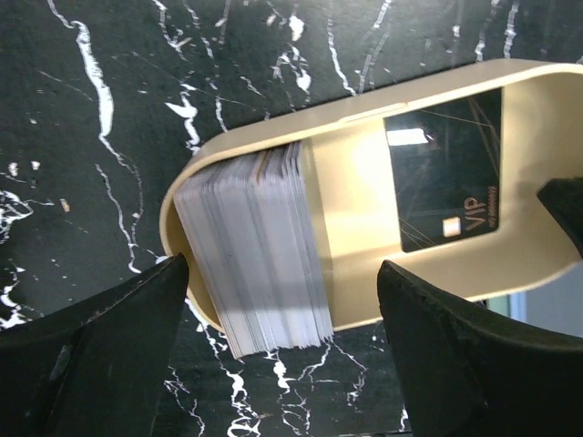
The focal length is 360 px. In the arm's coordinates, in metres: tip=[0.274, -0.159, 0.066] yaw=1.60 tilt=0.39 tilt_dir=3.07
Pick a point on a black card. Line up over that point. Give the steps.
Black card: at (444, 146)
Going straight down, the gripper lands at: (280, 266)
Gap right in the image ~ 0.081 m
Gap up in the image ~ 0.038 m
Image right, in the arm's axes = (cos(yaw), sin(yaw)) = (cos(1.60), sin(1.60)) = (-0.029, 1.000)
Image up, in the arm's axes = (-sin(yaw), cos(yaw)) = (-1.000, -0.029)
Move = gap right * image right + gap up * image up = 0.081 * (-0.029, 1.000) + 0.038 * (-1.000, -0.029) = (-0.040, 0.080) m
Goal = tip + move = (0.274, -0.159) + (-0.040, 0.080) = (0.234, -0.079) m
Length of the move = sqrt((-0.040)**2 + 0.080**2) = 0.089 m
Already lined up (within 0.02 m)? 0.089 >= 0.02, so no
